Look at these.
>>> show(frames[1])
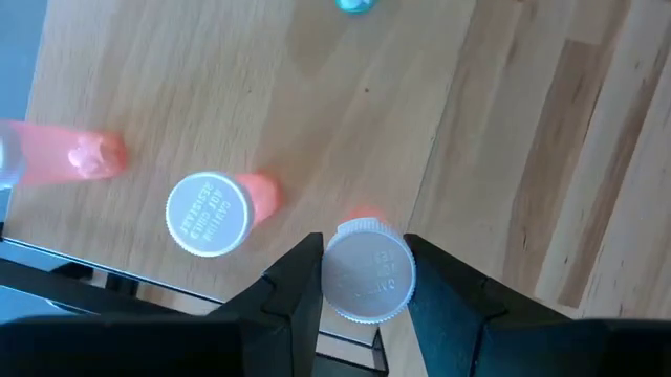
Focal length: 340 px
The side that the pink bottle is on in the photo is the left.
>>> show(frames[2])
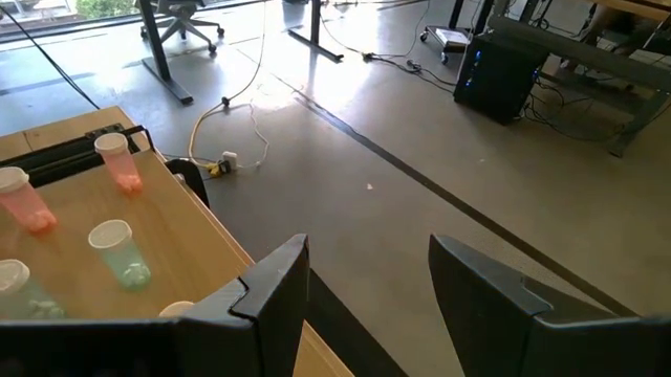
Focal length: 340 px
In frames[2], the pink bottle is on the left.
